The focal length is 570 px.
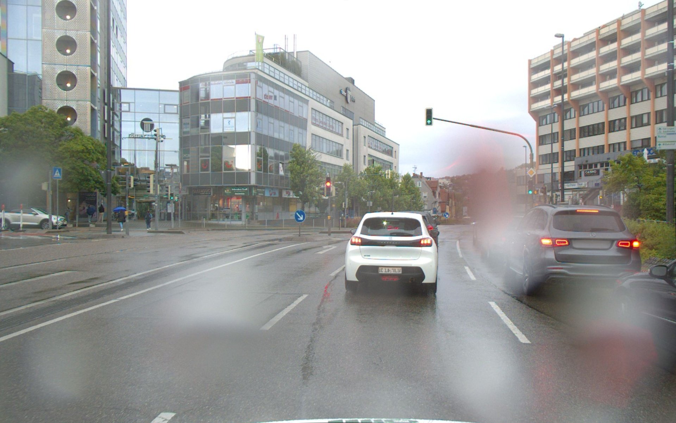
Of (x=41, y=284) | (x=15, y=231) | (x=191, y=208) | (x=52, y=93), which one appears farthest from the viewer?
(x=191, y=208)

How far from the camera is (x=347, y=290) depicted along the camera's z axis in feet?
33.4

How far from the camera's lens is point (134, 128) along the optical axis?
75.6 meters

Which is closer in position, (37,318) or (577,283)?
(37,318)

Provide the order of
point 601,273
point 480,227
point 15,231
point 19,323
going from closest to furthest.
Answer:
1. point 19,323
2. point 601,273
3. point 480,227
4. point 15,231

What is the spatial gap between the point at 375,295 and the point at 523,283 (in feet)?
8.53

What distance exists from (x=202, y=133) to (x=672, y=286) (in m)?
64.1

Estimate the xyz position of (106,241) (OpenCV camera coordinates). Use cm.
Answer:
(-960, 131, 2301)

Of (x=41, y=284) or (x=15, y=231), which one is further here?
(x=15, y=231)

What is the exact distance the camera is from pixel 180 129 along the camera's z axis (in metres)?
68.2

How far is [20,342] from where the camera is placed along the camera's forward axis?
6.20m

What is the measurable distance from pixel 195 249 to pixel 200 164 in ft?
157

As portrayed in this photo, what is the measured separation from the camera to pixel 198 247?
67.0 feet

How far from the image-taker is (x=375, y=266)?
9873 mm

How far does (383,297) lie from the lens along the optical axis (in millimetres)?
9836

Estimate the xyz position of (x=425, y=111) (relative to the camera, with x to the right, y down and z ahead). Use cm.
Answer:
(475, -533, 3296)

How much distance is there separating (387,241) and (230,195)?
57593mm

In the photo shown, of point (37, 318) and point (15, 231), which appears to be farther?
point (15, 231)

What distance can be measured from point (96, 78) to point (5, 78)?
888 centimetres

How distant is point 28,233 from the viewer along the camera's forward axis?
31.1 metres

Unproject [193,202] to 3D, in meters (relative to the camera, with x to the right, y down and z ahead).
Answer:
(-18.38, -0.59, 69.53)

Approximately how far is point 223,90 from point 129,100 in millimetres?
16929

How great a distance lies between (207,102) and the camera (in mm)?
65415
